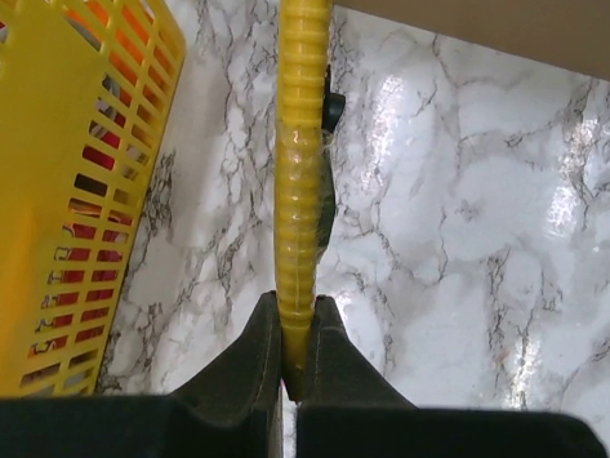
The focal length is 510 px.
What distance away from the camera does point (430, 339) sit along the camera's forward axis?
0.361 meters

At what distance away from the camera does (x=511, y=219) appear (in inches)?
14.12

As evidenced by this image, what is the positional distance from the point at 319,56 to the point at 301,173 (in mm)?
22

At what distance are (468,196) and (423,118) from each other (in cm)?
6.8

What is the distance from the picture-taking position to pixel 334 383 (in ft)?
0.268

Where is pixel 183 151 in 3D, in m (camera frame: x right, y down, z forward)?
(-0.097, -0.062, 0.412)

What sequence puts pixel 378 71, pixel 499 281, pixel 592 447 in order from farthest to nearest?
1. pixel 378 71
2. pixel 499 281
3. pixel 592 447

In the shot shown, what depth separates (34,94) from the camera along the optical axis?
0.252 meters

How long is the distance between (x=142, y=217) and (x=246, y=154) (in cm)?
9.9

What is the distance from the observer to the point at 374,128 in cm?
38.4

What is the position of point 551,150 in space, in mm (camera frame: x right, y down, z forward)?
(178, -57, 358)

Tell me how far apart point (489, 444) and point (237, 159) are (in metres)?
0.383

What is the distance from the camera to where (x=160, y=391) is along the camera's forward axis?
39.5cm

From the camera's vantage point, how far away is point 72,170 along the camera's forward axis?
0.982ft

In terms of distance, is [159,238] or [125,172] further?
[159,238]

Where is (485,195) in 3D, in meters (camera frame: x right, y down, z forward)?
(0.132, -0.024, 0.364)

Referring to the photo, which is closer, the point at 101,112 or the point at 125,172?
the point at 101,112

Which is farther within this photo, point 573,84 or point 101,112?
point 573,84

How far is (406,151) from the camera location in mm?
378

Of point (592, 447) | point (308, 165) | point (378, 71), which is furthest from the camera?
point (378, 71)

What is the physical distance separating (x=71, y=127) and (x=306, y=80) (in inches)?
9.28

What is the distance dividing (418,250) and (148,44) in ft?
0.778

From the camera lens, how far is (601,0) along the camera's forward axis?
27.5 cm
